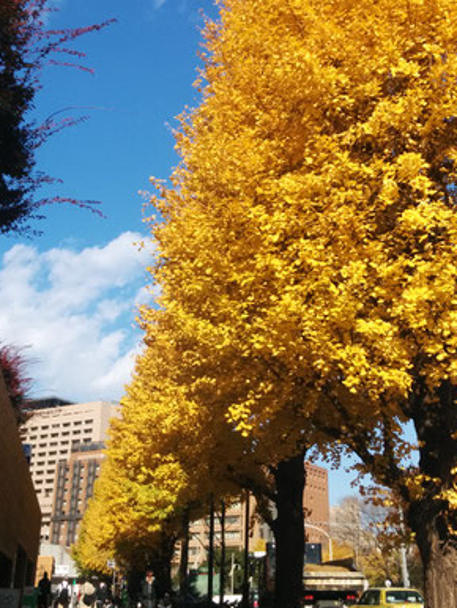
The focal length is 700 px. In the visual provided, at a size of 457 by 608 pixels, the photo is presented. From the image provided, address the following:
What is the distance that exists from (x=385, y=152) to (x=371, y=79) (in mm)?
816

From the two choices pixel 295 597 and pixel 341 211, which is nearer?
pixel 341 211

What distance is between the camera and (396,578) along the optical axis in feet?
167

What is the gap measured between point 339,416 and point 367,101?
384cm

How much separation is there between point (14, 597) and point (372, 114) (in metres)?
11.3

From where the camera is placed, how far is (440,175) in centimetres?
782

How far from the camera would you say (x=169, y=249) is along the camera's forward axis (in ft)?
33.6

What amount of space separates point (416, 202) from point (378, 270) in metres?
1.30

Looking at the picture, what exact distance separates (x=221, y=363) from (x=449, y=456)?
2.91 m

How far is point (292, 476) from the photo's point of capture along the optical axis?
47.2ft

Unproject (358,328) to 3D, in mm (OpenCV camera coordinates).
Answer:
(1185, 217, 6434)

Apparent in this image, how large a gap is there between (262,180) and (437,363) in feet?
9.32

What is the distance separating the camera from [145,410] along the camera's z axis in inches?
699

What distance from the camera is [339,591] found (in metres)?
24.1

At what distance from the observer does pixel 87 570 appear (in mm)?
69266

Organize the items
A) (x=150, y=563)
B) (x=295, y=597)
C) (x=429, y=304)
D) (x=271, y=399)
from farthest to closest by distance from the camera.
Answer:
1. (x=150, y=563)
2. (x=295, y=597)
3. (x=271, y=399)
4. (x=429, y=304)

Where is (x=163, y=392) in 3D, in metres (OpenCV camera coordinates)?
(-1.55, 2.09, 16.89)

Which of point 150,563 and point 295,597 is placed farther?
point 150,563

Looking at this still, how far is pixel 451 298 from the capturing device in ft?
21.4

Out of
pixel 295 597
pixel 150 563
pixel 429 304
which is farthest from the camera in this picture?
pixel 150 563

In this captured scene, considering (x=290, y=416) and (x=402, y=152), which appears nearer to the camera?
(x=402, y=152)

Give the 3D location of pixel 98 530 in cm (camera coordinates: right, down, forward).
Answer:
(-745, 1289, 4153)

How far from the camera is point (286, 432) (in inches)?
385
